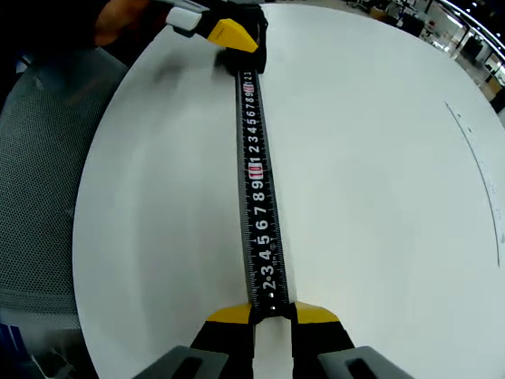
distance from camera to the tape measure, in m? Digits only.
0.127

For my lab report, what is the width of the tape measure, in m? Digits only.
0.025

